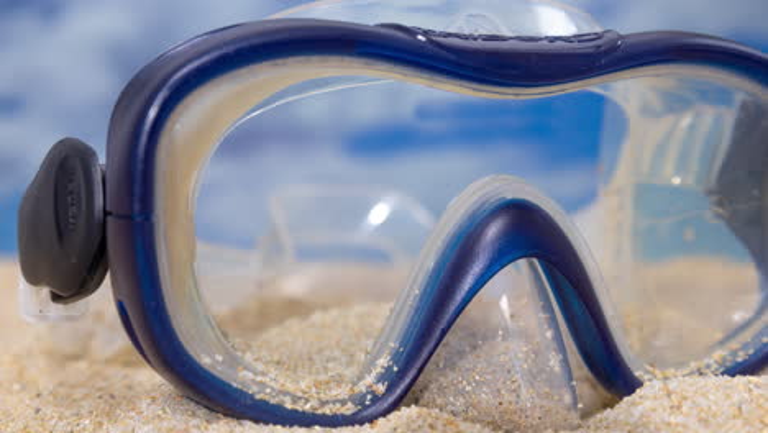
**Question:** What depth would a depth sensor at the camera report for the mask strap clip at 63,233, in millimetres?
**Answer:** 228 mm, roughly.

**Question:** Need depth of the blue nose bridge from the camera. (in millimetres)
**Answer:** 253 mm or so.

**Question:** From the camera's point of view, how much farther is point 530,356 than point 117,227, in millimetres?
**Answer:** 36 mm behind.

